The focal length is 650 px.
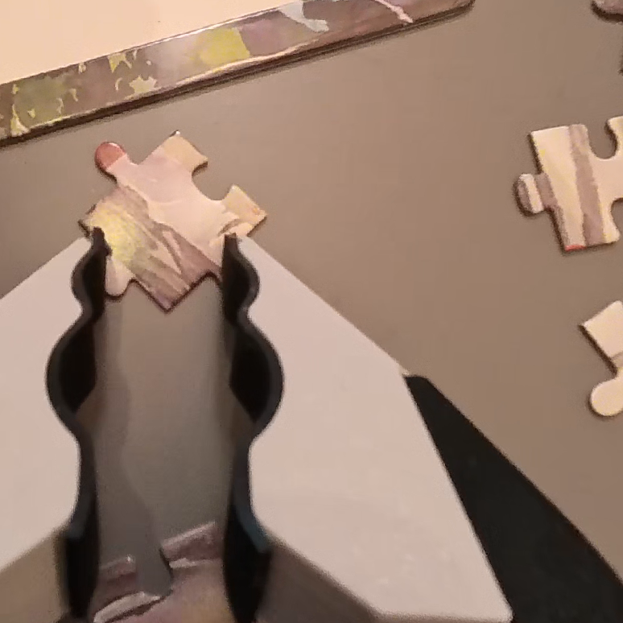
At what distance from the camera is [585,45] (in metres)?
0.187

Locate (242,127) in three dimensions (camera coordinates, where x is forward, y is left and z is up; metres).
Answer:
(0.162, 0.019, 0.047)

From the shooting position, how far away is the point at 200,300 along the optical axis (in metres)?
0.153

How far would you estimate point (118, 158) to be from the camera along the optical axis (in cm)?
15.2

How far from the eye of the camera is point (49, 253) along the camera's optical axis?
0.478ft

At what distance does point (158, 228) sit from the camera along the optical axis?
0.152 meters

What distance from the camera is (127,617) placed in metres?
0.139

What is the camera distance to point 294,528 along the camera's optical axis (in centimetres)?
7.3

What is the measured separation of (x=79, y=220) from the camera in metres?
0.148

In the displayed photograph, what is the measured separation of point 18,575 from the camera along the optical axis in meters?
0.062

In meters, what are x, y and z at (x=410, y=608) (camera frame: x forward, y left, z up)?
(0.068, -0.008, -0.029)
